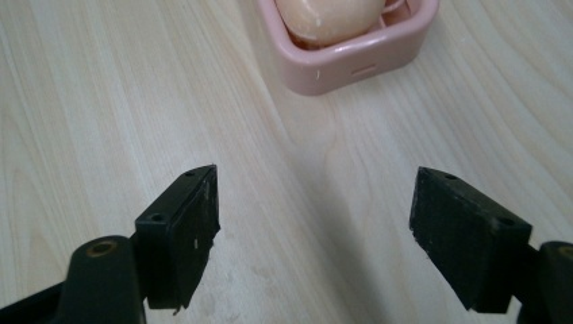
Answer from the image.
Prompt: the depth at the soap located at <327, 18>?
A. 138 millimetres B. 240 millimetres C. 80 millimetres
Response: A

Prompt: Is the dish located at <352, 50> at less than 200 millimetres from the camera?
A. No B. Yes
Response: B

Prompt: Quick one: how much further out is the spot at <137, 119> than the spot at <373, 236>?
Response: 26 millimetres.

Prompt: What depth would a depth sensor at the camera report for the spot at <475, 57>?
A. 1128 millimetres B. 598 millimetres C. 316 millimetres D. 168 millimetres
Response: D

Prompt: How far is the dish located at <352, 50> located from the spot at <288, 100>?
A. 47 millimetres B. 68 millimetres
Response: A

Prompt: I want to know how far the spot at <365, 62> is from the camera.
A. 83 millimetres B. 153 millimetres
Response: B

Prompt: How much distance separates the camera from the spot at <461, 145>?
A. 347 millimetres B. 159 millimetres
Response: B

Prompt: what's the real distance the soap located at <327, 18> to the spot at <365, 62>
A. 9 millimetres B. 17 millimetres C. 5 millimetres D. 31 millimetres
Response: D

